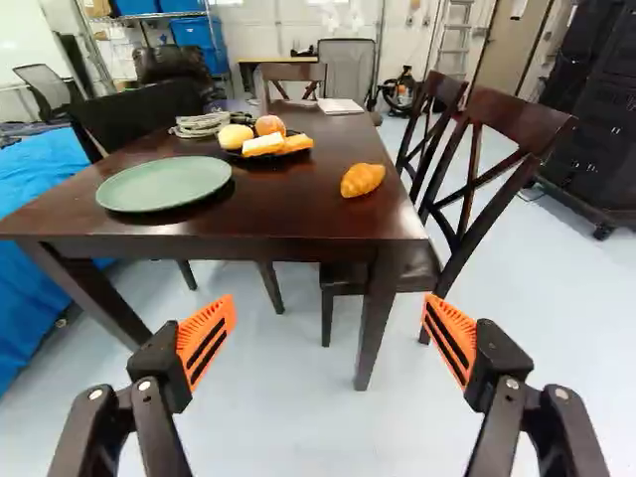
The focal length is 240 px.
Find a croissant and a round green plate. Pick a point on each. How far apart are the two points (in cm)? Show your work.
Croissant: at (363, 179), depth ≈ 46.8 cm
Round green plate: at (164, 185), depth ≈ 49.7 cm
Offset in the image plane ≈ 41.9 cm
Depth offset = 49.7 - 46.8 = 2.9 cm
Distance = √(offset in the image plane² + depth offset²) = √(41.9² + 2.9²) = 42.0 cm
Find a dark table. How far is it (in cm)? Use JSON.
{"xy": [299, 214], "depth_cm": 42.9}
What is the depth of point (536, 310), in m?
1.14
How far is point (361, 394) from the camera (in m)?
0.87
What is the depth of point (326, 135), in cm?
78.9
